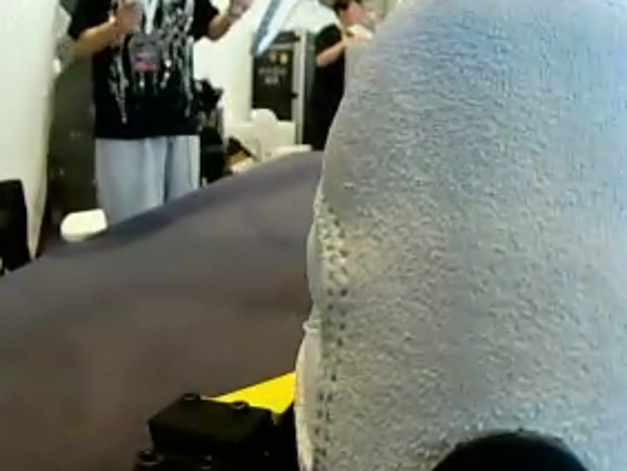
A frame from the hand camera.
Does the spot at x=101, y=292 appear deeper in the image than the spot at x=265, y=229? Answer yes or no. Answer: No.
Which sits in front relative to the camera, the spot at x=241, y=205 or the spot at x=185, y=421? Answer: The spot at x=185, y=421.
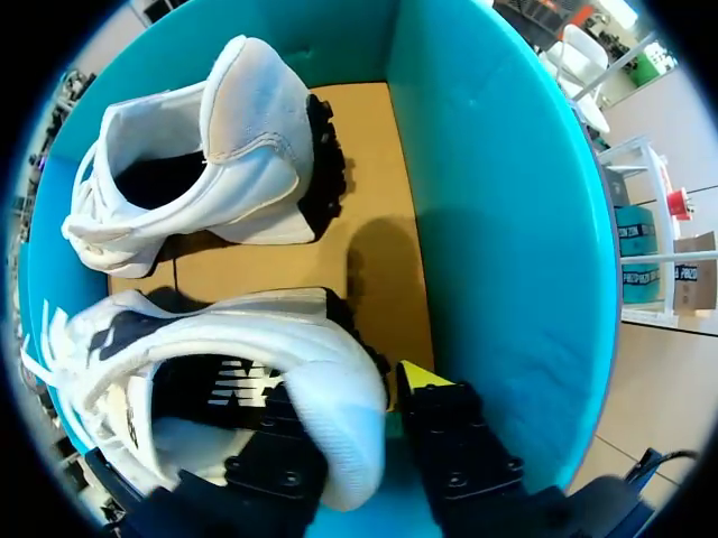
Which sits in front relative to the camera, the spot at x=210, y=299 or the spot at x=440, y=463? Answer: The spot at x=440, y=463.
